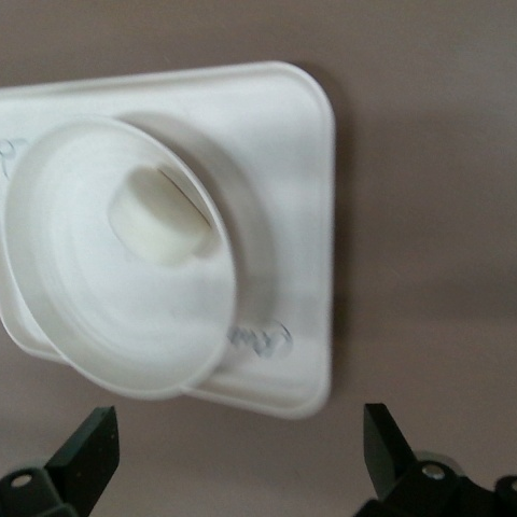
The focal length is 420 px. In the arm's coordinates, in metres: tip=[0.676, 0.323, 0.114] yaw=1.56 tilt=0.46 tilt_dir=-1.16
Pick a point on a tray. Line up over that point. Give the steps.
Tray: at (288, 215)
Where the gripper would land: (324, 306)
Offset right in the image ≈ -0.024 m
Offset up in the image ≈ 0.056 m
Image right, in the arm's axes = (cos(yaw), sin(yaw)) = (cos(1.56), sin(1.56)) = (0.011, 1.000)
Image up, in the arm's axes = (-sin(yaw), cos(yaw)) = (-1.000, 0.011)
Move = offset right × image right + offset up × image up = -0.024 × (0.011, 1.000) + 0.056 × (-1.000, 0.011) = (-0.056, -0.023) m
Goal = tip + move = (0.676, 0.323) + (-0.056, -0.023) = (0.620, 0.300) m
Length of the move = √((-0.056)² + (-0.023)²) = 0.061 m
Lined up before the move (within 0.02 m)? 0.061 ≥ 0.02, so no
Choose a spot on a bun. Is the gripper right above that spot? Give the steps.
Bun: at (164, 220)
Where the gripper would land: (324, 306)
Offset right in the image ≈ -0.107 m
Offset up in the image ≈ 0.050 m
Image right, in the arm's axes = (cos(yaw), sin(yaw)) = (cos(1.56), sin(1.56)) = (0.011, 1.000)
Image up, in the arm's axes = (-sin(yaw), cos(yaw)) = (-1.000, 0.011)
Move = offset right × image right + offset up × image up = -0.107 × (0.011, 1.000) + 0.050 × (-1.000, 0.011) = (-0.051, -0.106) m
Goal = tip + move = (0.676, 0.323) + (-0.051, -0.106) = (0.625, 0.217) m
Length of the move = √((-0.051)² + (-0.106)²) = 0.118 m
Lined up (within 0.02 m)? 0.118 ≥ 0.02, so no
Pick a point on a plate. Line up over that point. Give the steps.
Plate: at (106, 302)
Where the gripper would land: (324, 306)
Offset right in the image ≈ -0.181 m
Offset up in the image ≈ -0.025 m
Image right, in the arm's axes = (cos(yaw), sin(yaw)) = (cos(1.56), sin(1.56)) = (0.011, 1.000)
Image up, in the arm's axes = (-sin(yaw), cos(yaw)) = (-1.000, 0.011)
Move = offset right × image right + offset up × image up = -0.181 × (0.011, 1.000) + (-0.025) × (-1.000, 0.011) = (0.023, -0.181) m
Goal = tip + move = (0.676, 0.323) + (0.023, -0.181) = (0.699, 0.142) m
Length of the move = √(0.023² + (-0.181)²) = 0.182 m
Lined up before the move (within 0.02 m)? 0.182 ≥ 0.02, so no
